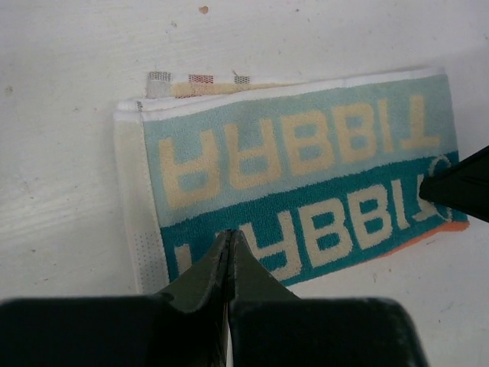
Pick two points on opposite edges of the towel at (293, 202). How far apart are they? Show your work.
Actual size ≈ 13.7 cm
Opposite edges: (281, 86), (301, 280)
Apparent size = √((301 − 281)² + (280 − 86)²) = 195 px
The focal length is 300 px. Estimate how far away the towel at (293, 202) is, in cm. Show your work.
Distance from the camera = focal length × actual size ÷ apparent size = 300 × 13.7 ÷ 195 = 21.1 cm
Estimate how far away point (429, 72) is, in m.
0.251
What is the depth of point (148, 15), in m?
0.192
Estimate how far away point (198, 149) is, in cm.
18.9
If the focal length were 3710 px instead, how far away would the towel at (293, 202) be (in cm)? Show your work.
Distance from the camera = focal length × actual size ÷ apparent size = 3710 × 13.7 ÷ 195 = 260.7 cm
